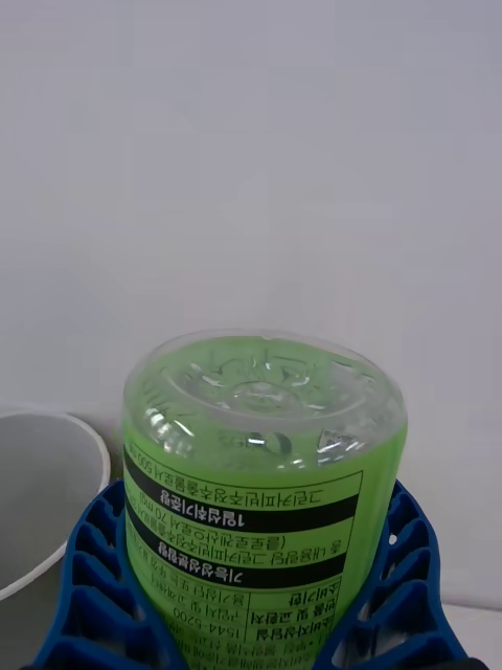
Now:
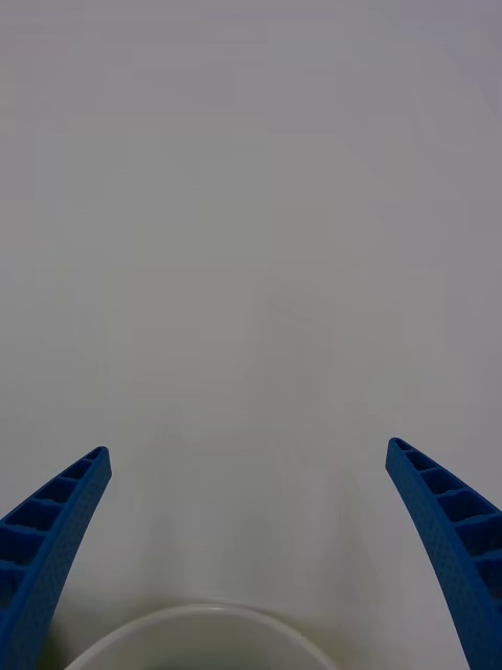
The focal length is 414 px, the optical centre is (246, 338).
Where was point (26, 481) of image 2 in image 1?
[94, 352]
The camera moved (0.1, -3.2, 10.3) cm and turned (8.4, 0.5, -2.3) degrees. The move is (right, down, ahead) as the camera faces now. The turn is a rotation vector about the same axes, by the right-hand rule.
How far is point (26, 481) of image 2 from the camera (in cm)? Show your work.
Match in image 1: (94, 352)
Lens distortion: small
Without the rotation = (94, 352) rotated by (-8.4, -0.5, 2.3) degrees = (86, 407)
Shift in y = 407 - 481 = -74 px
Pixels from centre = 407 - 338 = 69 px
Depth = (focal length × move down - pixels from centre × move ahead) / shift = (414 × (-3.2) - 69 × 10.3) / (-74) = (-1324.8 - 710.7) / (-74) = -2035.5 / (-74) = 27.5 cm
